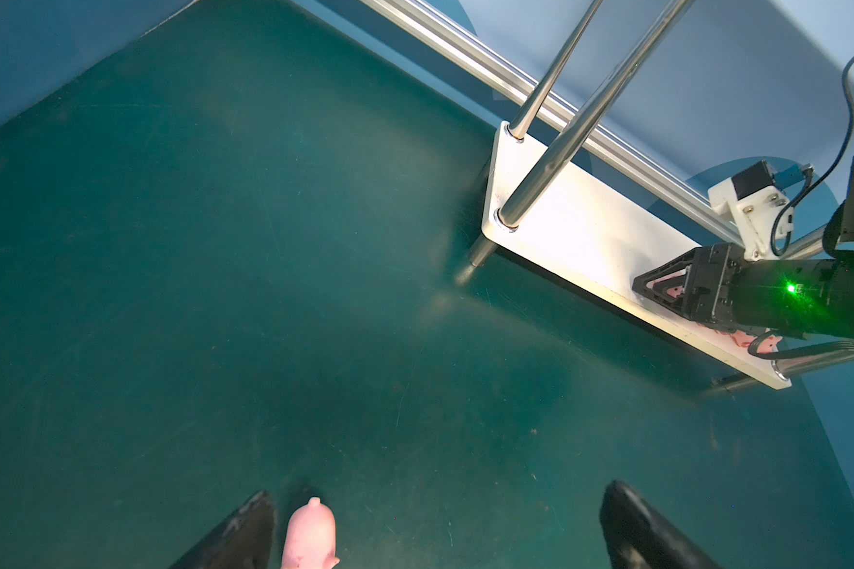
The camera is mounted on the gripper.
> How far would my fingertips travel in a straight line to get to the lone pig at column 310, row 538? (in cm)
Approximately 15.0 cm.
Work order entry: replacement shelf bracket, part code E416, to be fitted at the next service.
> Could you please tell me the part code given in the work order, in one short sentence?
The part code in the work order is E416.
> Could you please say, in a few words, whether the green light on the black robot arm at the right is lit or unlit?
It is lit.
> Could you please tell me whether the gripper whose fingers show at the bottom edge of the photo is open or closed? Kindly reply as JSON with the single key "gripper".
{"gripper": "open"}
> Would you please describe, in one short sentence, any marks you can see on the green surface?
The green surface has faint scratches and small specks on it.
